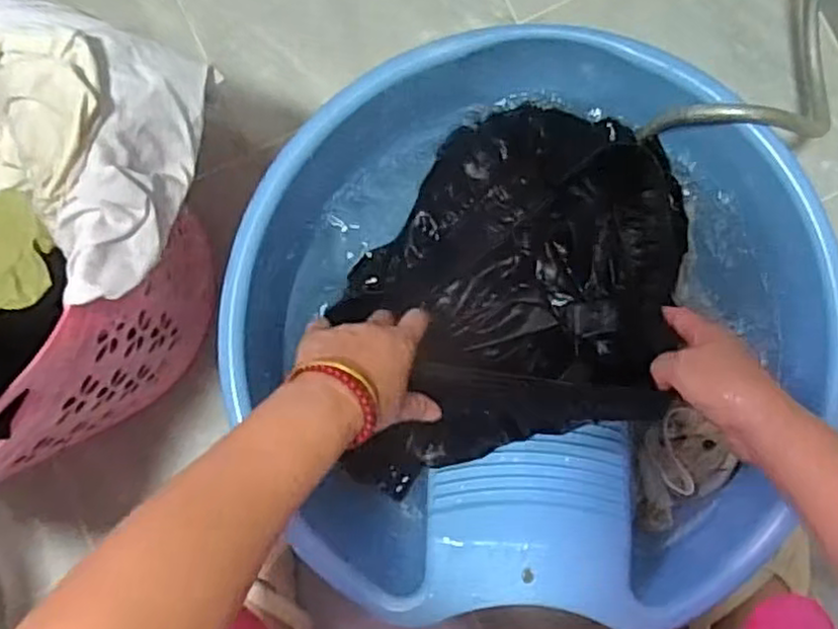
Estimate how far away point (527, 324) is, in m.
0.577
